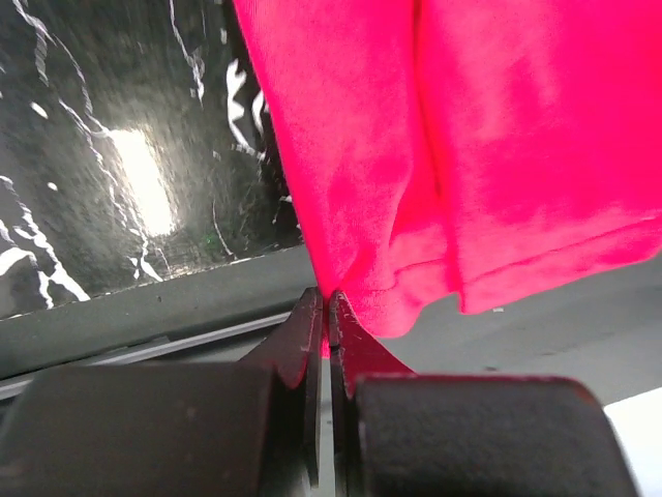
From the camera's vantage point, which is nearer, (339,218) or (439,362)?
(339,218)

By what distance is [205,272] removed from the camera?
19.3 cm

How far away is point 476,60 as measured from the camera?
16.6cm

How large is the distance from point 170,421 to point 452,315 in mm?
210

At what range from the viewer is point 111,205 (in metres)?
0.174

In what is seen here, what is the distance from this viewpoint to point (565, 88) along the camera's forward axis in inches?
6.96

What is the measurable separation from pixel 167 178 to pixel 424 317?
0.147 metres

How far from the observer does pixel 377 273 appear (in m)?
0.166

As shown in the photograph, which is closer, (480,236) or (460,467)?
(460,467)

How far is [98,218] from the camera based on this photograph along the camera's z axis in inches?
6.88

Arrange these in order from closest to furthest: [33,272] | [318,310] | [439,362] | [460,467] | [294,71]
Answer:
1. [460,467]
2. [318,310]
3. [294,71]
4. [33,272]
5. [439,362]

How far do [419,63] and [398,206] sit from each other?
2.34 inches

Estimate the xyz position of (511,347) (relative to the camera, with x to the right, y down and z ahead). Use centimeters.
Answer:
(10.7, 5.7, 23.9)

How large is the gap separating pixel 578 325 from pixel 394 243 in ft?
0.502

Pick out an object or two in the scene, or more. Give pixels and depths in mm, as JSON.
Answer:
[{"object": "grey rail", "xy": [186, 311], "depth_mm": 197}]

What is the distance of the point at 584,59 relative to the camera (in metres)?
0.176

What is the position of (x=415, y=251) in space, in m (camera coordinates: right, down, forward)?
(0.036, -0.001, 0.176)

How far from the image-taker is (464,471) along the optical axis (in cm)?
3.0
